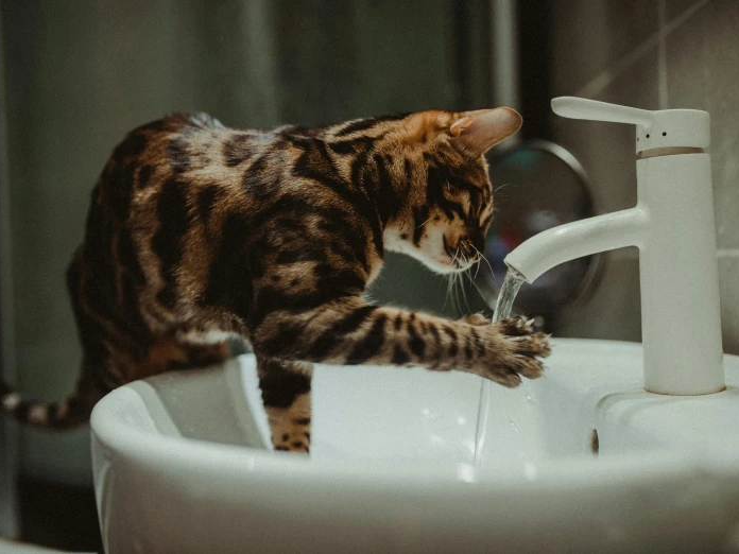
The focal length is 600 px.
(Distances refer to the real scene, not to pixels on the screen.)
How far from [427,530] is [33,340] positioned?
893 mm

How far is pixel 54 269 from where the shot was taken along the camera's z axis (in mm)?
939

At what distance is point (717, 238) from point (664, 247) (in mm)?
171

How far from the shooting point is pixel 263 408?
2.27 feet

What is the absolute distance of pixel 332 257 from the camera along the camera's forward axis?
1.89ft

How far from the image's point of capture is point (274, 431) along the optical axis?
0.68 m

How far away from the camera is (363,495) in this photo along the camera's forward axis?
282mm

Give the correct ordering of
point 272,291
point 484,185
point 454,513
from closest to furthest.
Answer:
point 454,513 < point 272,291 < point 484,185

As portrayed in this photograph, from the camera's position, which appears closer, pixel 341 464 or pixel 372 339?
pixel 341 464

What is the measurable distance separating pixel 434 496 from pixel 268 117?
78 centimetres

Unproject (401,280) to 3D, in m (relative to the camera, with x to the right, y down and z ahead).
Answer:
(0.05, 0.01, 0.88)

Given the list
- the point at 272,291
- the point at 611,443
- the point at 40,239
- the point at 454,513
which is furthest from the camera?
the point at 40,239

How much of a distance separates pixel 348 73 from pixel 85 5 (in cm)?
41

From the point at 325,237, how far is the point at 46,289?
23.7 inches

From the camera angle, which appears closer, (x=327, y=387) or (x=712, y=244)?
(x=712, y=244)

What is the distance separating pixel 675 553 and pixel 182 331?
0.53 m

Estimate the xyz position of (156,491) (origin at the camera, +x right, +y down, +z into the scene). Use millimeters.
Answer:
(-115, 116, 322)

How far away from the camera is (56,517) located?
0.97 m

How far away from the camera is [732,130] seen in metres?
0.61

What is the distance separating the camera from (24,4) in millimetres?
908

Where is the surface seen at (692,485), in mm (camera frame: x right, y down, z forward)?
(157, 101, 292)

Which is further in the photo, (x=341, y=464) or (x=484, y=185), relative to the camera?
(x=484, y=185)

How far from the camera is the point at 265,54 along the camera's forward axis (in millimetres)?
940
